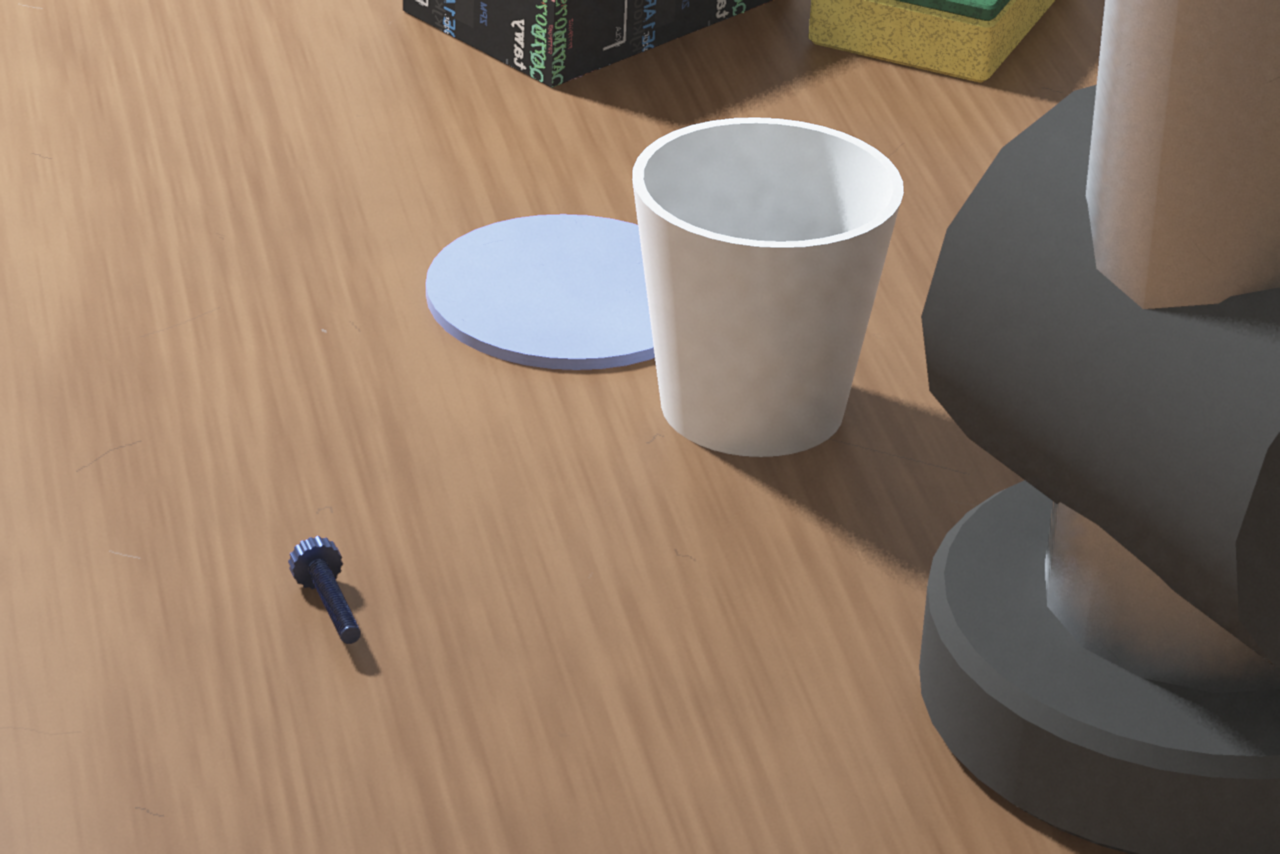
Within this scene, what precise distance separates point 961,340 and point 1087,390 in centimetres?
4.6

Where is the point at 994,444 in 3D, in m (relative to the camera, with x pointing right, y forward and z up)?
(0.091, 0.908, -0.004)

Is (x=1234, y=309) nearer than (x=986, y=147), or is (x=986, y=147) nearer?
(x=1234, y=309)

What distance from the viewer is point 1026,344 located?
2.863 ft

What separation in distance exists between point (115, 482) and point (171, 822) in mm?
157

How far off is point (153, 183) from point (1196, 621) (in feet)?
1.415

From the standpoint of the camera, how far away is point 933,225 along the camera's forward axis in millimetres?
1163

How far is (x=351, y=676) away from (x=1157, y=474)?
230 mm

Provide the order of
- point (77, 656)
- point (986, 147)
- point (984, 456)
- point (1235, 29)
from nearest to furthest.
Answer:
1. point (1235, 29)
2. point (77, 656)
3. point (984, 456)
4. point (986, 147)

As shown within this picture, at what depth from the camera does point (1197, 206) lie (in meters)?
0.824

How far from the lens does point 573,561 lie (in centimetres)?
99.1

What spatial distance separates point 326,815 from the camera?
0.891 meters

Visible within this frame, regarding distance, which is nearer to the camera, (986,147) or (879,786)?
(879,786)

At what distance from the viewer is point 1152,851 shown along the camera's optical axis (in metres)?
0.883

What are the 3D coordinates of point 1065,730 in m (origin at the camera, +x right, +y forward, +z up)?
(0.105, 0.879, -0.075)

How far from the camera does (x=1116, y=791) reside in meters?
0.878

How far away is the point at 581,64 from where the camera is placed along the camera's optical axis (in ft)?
4.071
